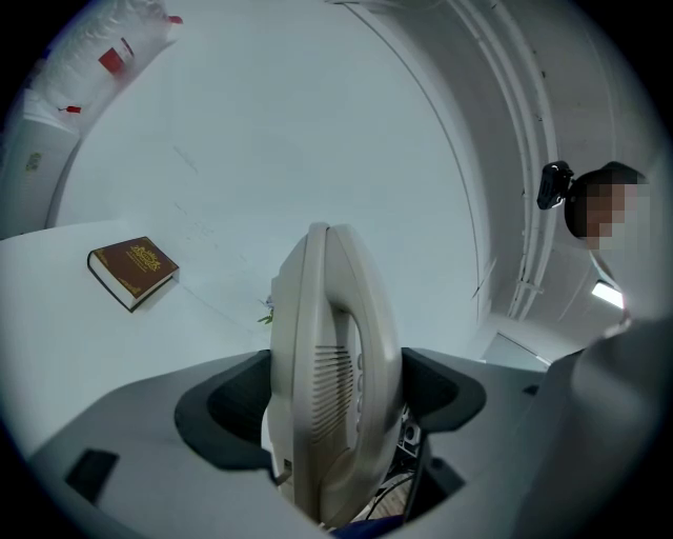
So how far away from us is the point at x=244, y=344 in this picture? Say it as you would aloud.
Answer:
forty-eight centimetres
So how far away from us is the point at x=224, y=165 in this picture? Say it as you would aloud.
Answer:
thirty-five centimetres
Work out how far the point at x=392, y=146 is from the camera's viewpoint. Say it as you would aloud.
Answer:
fifty-four centimetres
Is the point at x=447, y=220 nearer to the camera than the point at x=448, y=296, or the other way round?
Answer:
the point at x=447, y=220
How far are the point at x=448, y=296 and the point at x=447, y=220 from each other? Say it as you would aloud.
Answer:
fifty-nine centimetres
